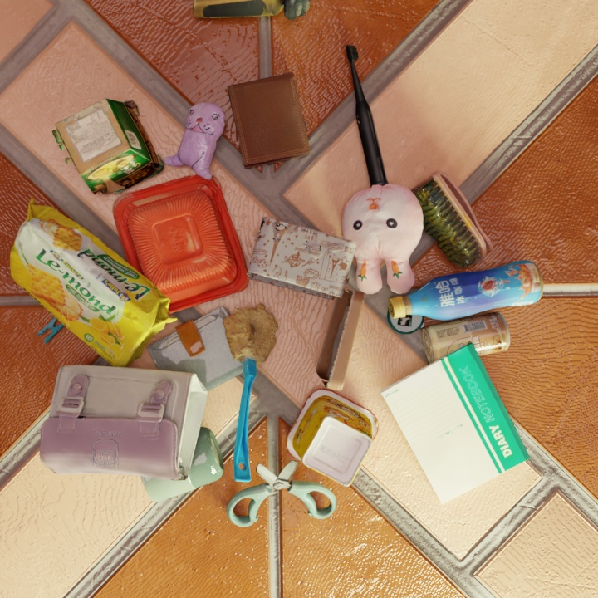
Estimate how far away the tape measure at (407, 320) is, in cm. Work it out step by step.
Edges: (405, 295), (405, 334)
Actual span parallel to the image plane ≈ 5.7 cm
Span in the image = 334 - 295 = 39 px
Focal length ≈ 760 px
Depth = focal length · actual span / span in the image = 760 · 5.7 / 39 = 111.1 cm
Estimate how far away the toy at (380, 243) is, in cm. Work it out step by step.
Edges: (373, 184), (373, 293)
Actual span parallel to the image plane ≈ 15.7 cm
Span in the image = 293 - 184 = 109 px
Depth = focal length · actual span / span in the image = 760 · 15.7 / 109 = 109.5 cm
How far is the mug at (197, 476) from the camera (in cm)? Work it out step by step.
Edges: (150, 499), (217, 442)
Actual span parallel to the image plane ≈ 12.6 cm
Span in the image = √((217 - 150)² + (499 - 442)²) = 88 px
Depth = focal length · actual span / span in the image = 760 · 12.6 / 88 = 108.8 cm
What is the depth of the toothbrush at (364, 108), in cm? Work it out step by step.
Edges: (346, 45), (379, 184)
Actual span parallel to the image plane ≈ 20.9 cm
Span in the image = √((379 - 346)² + (184 - 45)²) = 143 px
Depth = focal length · actual span / span in the image = 760 · 20.9 / 143 = 111.1 cm
